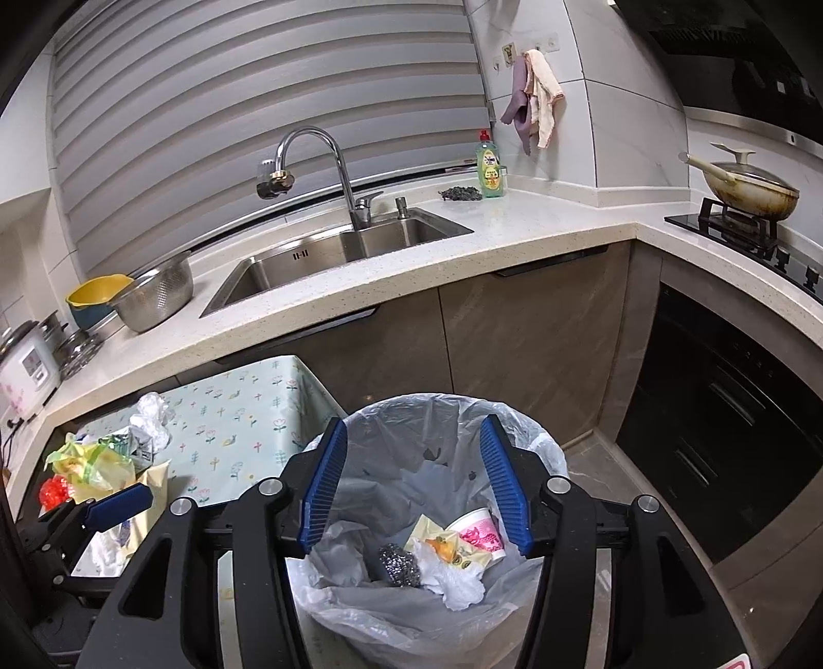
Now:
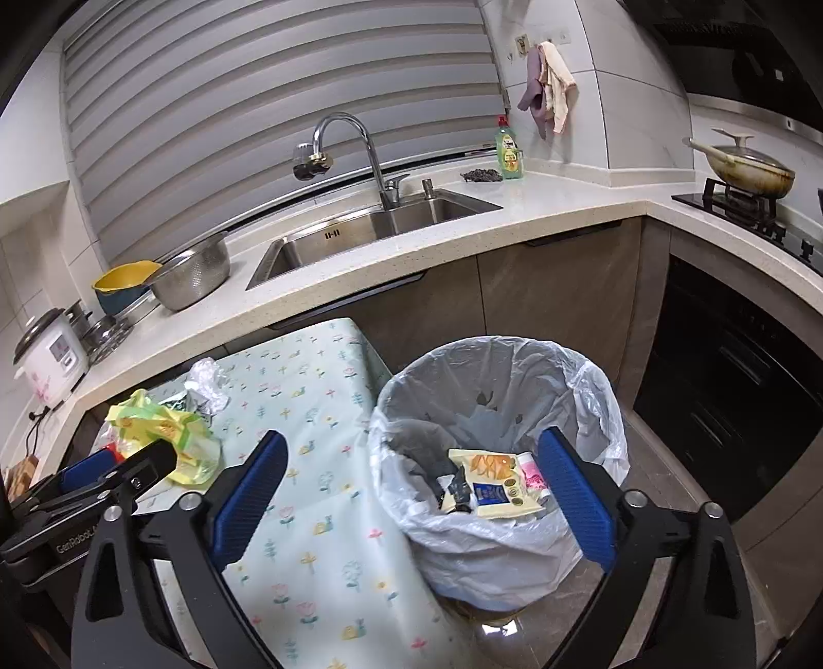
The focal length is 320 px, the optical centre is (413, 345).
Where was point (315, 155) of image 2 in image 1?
[277, 173]
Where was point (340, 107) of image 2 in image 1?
[317, 119]
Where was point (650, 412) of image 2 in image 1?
[633, 446]
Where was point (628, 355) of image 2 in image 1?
[611, 388]
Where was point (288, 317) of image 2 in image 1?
[233, 352]
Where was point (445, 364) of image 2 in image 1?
[380, 422]
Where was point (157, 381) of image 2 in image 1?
[117, 406]
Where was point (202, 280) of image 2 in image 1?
[165, 301]
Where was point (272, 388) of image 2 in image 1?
[208, 432]
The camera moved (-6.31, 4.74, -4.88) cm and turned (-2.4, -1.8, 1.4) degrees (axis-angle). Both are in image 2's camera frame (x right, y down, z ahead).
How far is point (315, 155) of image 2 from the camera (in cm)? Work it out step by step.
In image 1: (277, 173)
Lens distortion: too large to triangulate
Depth ~ 62.7 cm
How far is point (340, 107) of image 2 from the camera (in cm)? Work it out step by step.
In image 1: (317, 119)
Lens distortion: too large to triangulate
Depth ~ 82.1 cm
